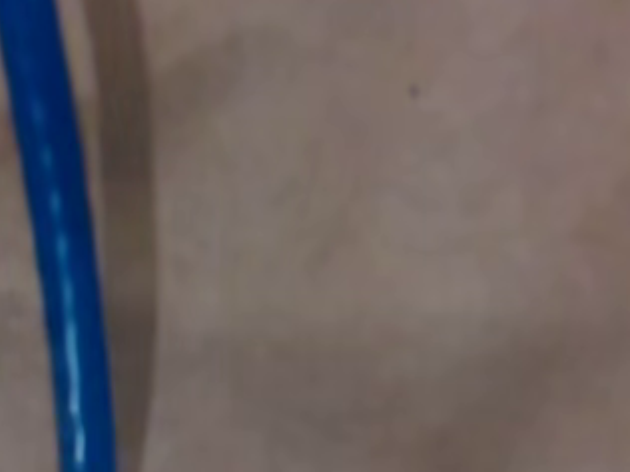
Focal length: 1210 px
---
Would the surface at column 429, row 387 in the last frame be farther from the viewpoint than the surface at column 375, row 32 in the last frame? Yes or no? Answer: yes
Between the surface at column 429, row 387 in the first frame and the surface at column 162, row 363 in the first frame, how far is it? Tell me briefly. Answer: Looks like 4.6 centimetres.
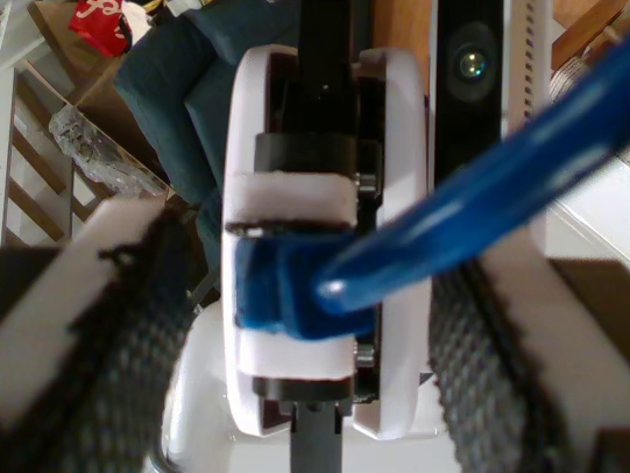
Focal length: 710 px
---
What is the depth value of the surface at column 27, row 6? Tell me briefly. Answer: About 399.9 centimetres from the camera.
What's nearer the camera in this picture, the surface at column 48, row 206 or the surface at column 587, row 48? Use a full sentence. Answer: The surface at column 587, row 48 is closer to the camera.
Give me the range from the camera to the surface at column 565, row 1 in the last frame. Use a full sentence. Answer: The camera is 180.9 centimetres from the surface at column 565, row 1 in the last frame.
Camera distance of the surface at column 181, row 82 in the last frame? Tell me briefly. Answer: Roughly 231.6 centimetres from the viewpoint.
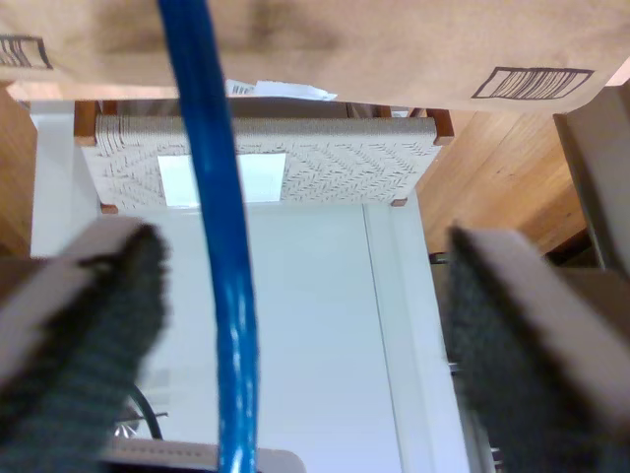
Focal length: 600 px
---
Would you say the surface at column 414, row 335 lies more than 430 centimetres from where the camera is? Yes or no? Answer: no
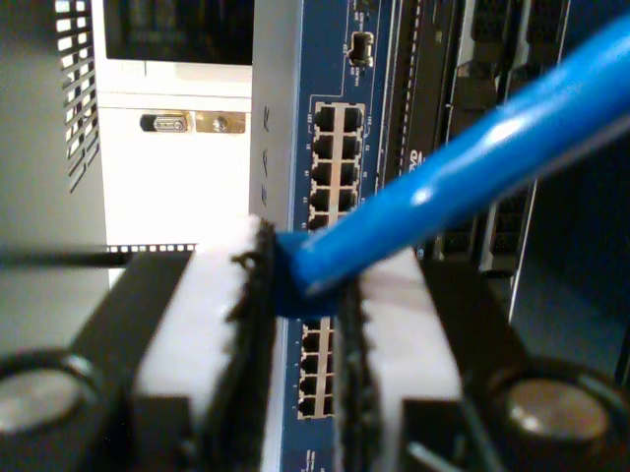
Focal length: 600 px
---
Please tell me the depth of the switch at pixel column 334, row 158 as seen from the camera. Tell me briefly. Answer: Approximately 30.7 centimetres.
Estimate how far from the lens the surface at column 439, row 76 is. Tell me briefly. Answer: Close to 29.3 centimetres.
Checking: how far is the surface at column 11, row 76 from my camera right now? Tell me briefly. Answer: 34.3 centimetres from the camera.
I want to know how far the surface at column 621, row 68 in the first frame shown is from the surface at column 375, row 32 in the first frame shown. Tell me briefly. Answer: Straight line: 3.7 centimetres.
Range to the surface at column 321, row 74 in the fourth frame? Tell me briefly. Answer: Roughly 29.1 centimetres.
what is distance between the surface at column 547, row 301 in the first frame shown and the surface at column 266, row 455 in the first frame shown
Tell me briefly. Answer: Around 5.6 centimetres.
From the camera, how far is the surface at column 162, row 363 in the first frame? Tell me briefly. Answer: Roughly 20.5 centimetres.
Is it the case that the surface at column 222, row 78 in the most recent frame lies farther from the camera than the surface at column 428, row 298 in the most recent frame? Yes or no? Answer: yes
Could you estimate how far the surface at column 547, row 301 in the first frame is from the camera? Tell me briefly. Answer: It's about 20.0 centimetres away.
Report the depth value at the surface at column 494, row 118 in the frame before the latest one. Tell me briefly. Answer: Roughly 249.0 centimetres.
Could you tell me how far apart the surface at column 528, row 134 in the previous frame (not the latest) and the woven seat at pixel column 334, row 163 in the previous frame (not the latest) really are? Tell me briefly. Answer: It's about 128.7 centimetres.
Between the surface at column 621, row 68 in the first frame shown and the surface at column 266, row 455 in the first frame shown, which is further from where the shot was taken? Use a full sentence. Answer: The surface at column 266, row 455 in the first frame shown is farther.
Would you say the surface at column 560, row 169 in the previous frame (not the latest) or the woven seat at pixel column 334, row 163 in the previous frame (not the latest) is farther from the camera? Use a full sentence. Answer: The surface at column 560, row 169 in the previous frame (not the latest) is the more distant one.
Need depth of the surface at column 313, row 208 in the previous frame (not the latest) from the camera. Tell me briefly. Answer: Looks like 192.4 centimetres.
